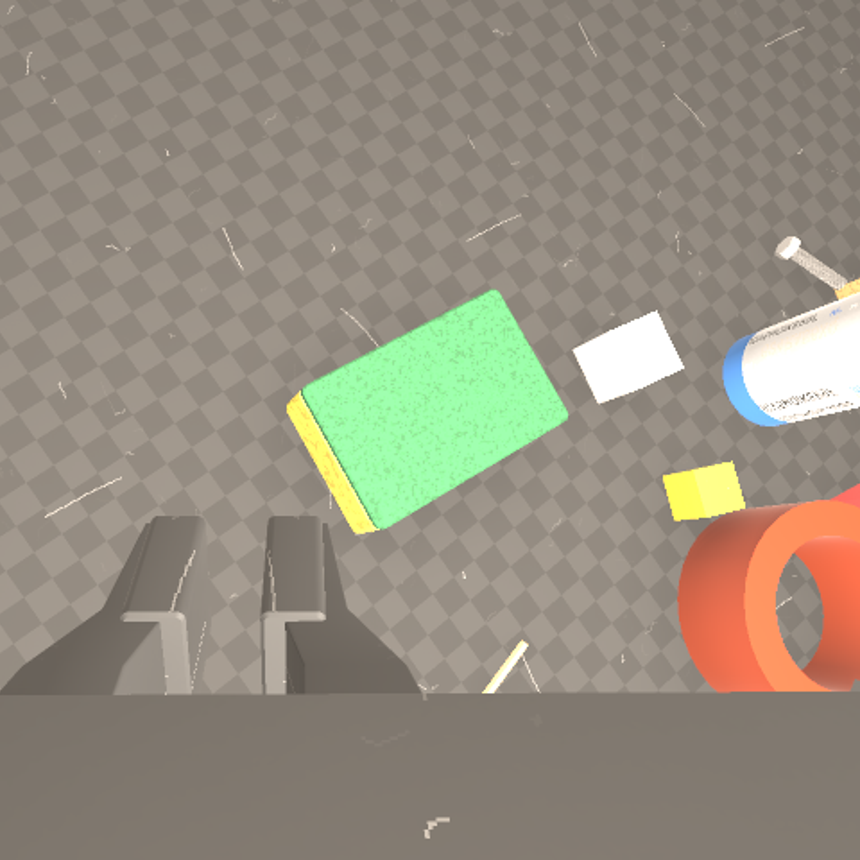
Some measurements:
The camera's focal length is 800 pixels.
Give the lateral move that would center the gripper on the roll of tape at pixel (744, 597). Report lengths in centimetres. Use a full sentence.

The left/right gap between the gripper fingers and the roll of tape at pixel (744, 597) measures 21.9 centimetres to the right.

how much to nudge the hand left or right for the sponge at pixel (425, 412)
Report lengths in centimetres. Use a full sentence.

Laterally, the sponge at pixel (425, 412) lies away from the gripper tips by 6.5 centimetres to the right.

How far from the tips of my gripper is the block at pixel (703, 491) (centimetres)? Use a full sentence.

The separation between the fingertips and the block at pixel (703, 491) measures 35.9 centimetres.

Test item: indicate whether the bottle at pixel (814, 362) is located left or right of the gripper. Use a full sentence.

The side of the gripper that the bottle at pixel (814, 362) is on is the right.

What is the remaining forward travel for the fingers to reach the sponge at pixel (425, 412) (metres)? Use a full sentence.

To be level with the sponge at pixel (425, 412), the gripper must still advance 0.231 metres.

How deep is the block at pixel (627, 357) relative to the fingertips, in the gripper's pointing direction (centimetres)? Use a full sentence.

Along the tool axis, the block at pixel (627, 357) sits beyond the tool tip by 27.8 centimetres.

